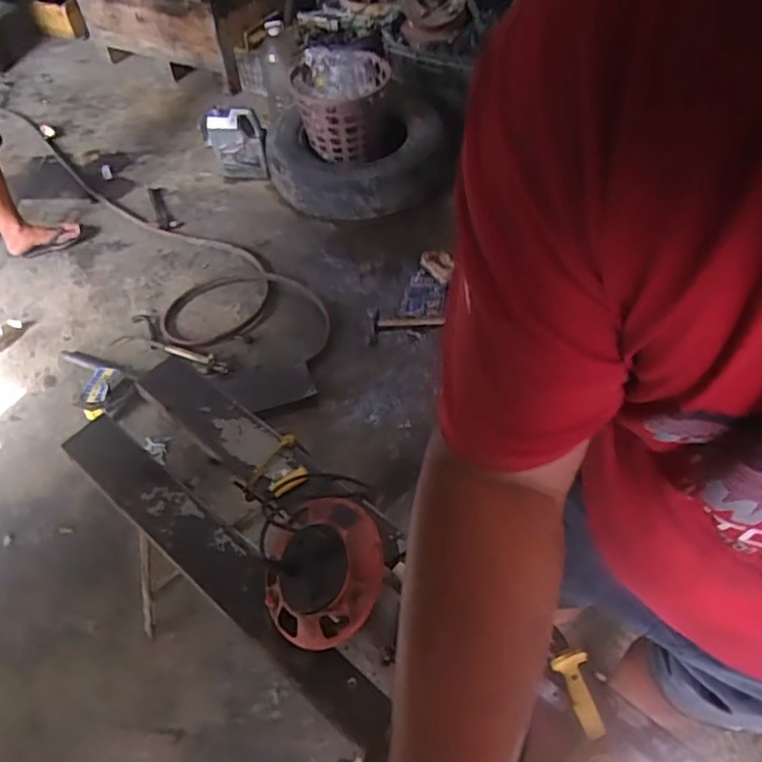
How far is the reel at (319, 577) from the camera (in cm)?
91.5
